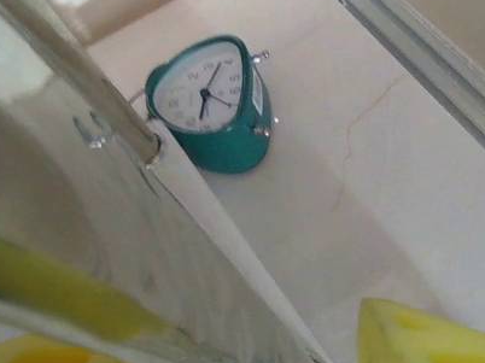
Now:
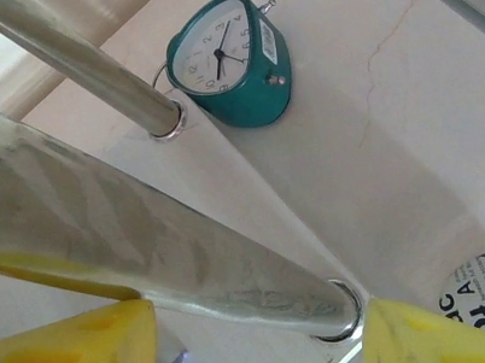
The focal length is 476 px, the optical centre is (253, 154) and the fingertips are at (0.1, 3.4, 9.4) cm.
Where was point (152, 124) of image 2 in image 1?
[128, 153]
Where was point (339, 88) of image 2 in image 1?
[317, 150]
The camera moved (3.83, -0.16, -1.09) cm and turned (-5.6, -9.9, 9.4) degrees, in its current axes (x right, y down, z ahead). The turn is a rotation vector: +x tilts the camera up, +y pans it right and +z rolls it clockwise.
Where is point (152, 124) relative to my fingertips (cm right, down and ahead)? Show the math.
Match in image 1: (128, 153)
Lens distortion: small
Corrected for the turn = (128, 153) rotated by (5.6, 9.9, -9.4) degrees = (210, 120)
Disparity in x = 210 - 152 = 58 px
Pixels from centre = 210 - 253 = -43 px
Depth = (focal length * move right - pixels from centre * move ahead) / disparity = (476 * 3.83 - (-43) * (-1.09)) / 58 = (1823.08 - 46.87) / 58 = 1776.21 / 58 = 30.6 cm
Right of the camera = (x - centre x) * depth / focal length = (152 - 253) * 30.6 / 476 = -6.5 cm
Down from the camera = (y - centre y) * depth / focal length = (124 - 154) * 30.6 / 476 = -1.9 cm
From the fingertips = (right, down, depth) - fingertips = (-6.5, -1.9, 30.6) - (0.1, 3.4, 9.4) = (-6.6, -5.3, 21.2) cm
Would closing now pinch that exact spot? no
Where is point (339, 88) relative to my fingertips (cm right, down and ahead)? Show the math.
Match in image 1: (317, 150)
Lens distortion: small
Corrected for the turn = (317, 150) rotated by (5.6, 9.9, -9.4) degrees = (399, 84)
Disparity in x = 399 - 339 = 60 px
Pixels from centre = 399 - 253 = 146 px
Depth = (focal length * move right - pixels from centre * move ahead) / disparity = (476 * 3.83 - 146 * (-1.09)) / 60 = (1823.08 - (-159.14)) / 60 = 1982.22 / 60 = 33.0 cm
Right of the camera = (x - centre x) * depth / focal length = (339 - 253) * 33.0 / 476 = 6.0 cm
Down from the camera = (y - centre y) * depth / focal length = (88 - 154) * 33.0 / 476 = -4.6 cm
From the fingertips = (right, down, depth) - fingertips = (6.0, -4.6, 33.0) - (0.1, 3.4, 9.4) = (5.9, -8.0, 23.6) cm
Would closing now pinch that exact spot? no
